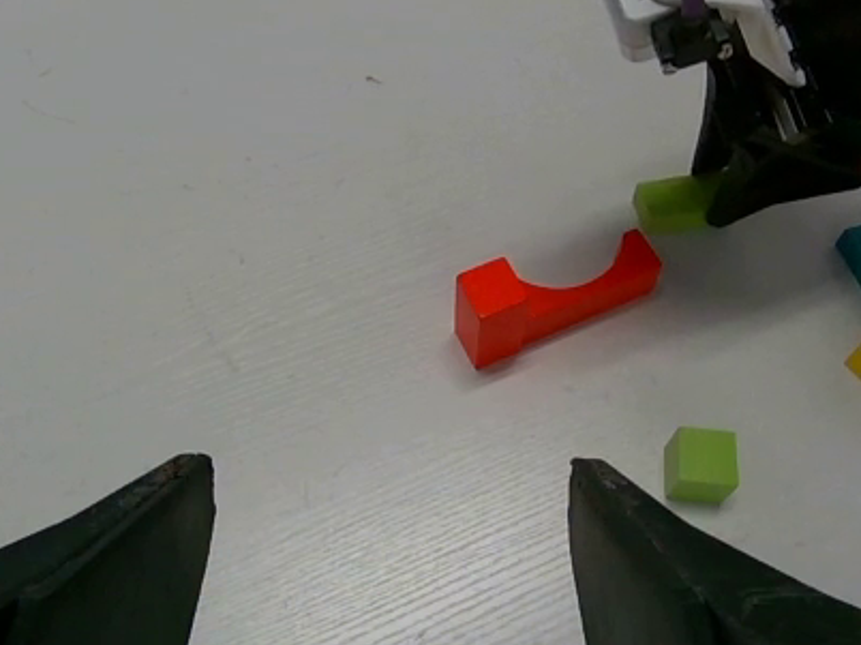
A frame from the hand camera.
### If you read the photo like a line of Hebrew text, does the block at (701, 457) come before or after the middle?
Before.

### Placing a thin print of this photo face down on a lightbox and looking down through the paper, which side would the block at (701, 457) appear on: left or right?
Left.

